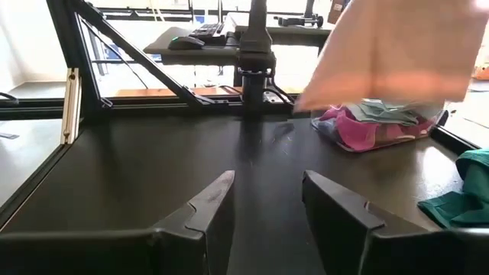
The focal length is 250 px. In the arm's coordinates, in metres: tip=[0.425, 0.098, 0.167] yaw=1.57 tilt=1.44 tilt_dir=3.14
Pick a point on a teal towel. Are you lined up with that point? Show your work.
Teal towel: pixel (457, 209)
Going straight down, the gripper lands: below the picture
Error right in the picture ≈ 0.272 m
Error up in the picture ≈ 0.156 m
Picture right, in the arm's axes = (cos(yaw), sin(yaw)) = (cos(1.57), sin(1.57)) = (0.001, 1.000)
Picture up, in the arm's axes = (-sin(yaw), cos(yaw)) = (-1.000, 0.001)
Move = error right × picture right + error up × picture up = 0.272 × (0.001, 1.000) + 0.156 × (-1.000, 0.001) = (-0.156, 0.272) m
Goal = tip + move = (0.425, 0.098) + (-0.156, 0.272) = (0.269, 0.370) m
Length of the move = √((-0.156)² + 0.272²) = 0.314 m
Lined up (within 0.02 m)? 0.314 ≥ 0.02, so no
